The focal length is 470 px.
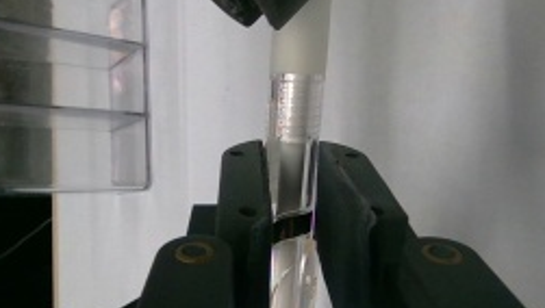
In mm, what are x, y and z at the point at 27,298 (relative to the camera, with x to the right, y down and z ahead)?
(-827, 487, 1535)

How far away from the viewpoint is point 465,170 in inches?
5.04

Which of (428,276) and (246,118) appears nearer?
(428,276)

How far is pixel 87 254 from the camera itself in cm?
35.3

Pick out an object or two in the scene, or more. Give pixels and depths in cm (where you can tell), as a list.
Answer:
- clear-barrelled pen [289,111]
- organizer [42,81]: 23.7 cm

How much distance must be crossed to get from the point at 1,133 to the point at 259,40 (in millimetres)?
132

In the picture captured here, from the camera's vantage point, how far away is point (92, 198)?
347 mm

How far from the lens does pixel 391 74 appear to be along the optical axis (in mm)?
148

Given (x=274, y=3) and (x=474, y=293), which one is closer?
(x=474, y=293)

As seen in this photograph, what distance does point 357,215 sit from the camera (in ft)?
0.27

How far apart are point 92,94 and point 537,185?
21.7 centimetres

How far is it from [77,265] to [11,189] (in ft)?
0.56

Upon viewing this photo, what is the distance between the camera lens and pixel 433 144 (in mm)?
136

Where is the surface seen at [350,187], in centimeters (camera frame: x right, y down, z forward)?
(1.4, 0.6, 8.8)

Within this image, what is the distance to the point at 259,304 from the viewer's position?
3.11 inches

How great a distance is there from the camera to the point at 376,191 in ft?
0.28

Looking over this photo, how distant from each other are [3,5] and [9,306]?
5.167 feet

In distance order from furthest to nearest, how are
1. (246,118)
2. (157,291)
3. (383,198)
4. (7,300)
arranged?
(7,300) → (246,118) → (383,198) → (157,291)
